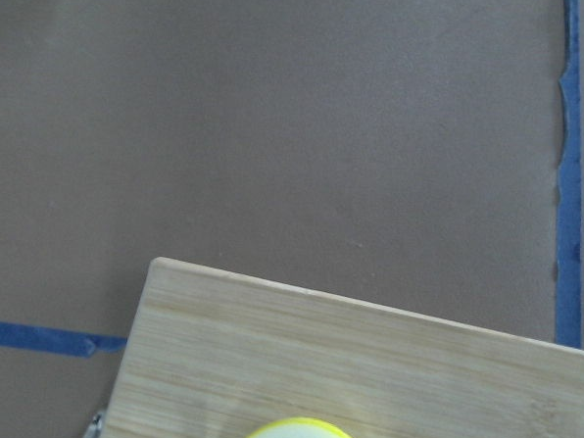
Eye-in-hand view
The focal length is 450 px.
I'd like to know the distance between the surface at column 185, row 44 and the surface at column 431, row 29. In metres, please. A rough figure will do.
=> 0.12 metres
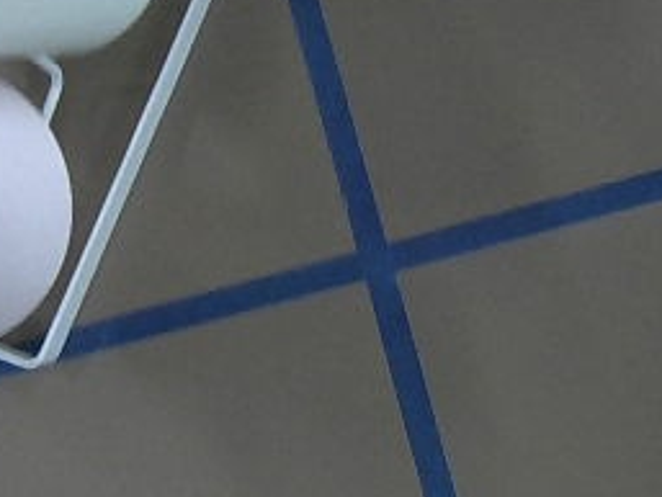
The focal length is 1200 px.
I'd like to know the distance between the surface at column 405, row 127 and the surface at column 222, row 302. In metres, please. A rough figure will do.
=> 0.08 metres
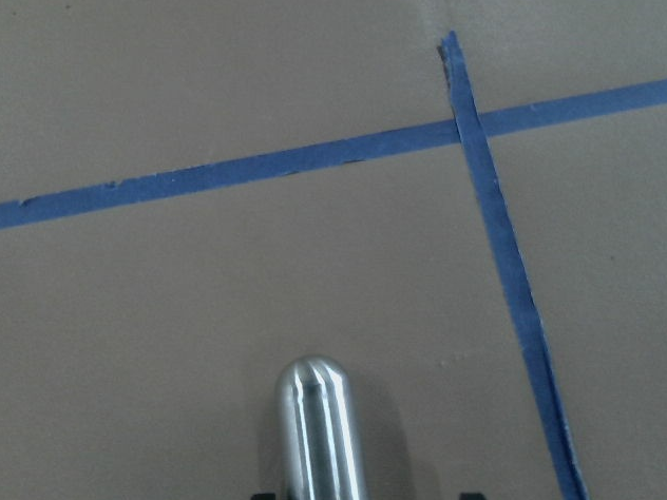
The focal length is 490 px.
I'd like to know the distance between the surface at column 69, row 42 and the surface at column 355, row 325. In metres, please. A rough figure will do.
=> 0.16 metres
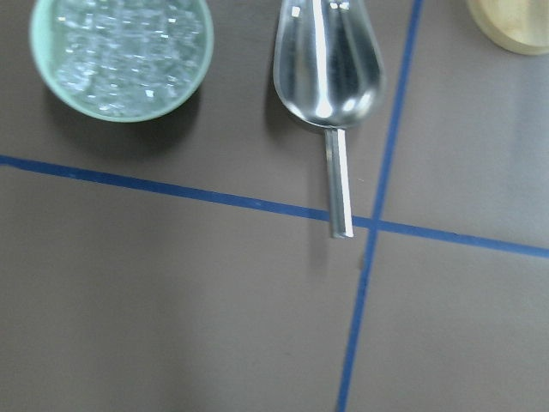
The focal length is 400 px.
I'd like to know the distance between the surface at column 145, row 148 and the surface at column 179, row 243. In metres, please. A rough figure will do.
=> 0.09 metres
